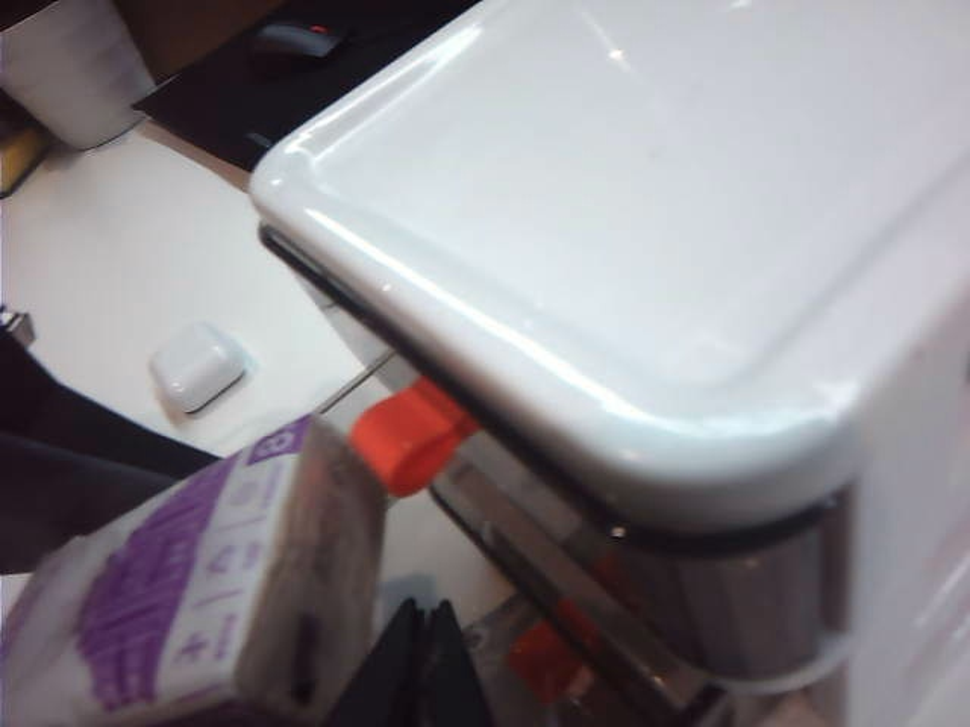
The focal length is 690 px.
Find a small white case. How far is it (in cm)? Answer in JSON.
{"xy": [199, 368], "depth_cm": 36.5}
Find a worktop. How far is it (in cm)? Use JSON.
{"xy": [123, 273], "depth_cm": 52.5}
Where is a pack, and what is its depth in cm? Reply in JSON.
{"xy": [199, 599], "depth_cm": 10.4}
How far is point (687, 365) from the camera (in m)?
0.074
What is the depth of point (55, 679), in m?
0.107
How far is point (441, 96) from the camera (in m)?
0.144
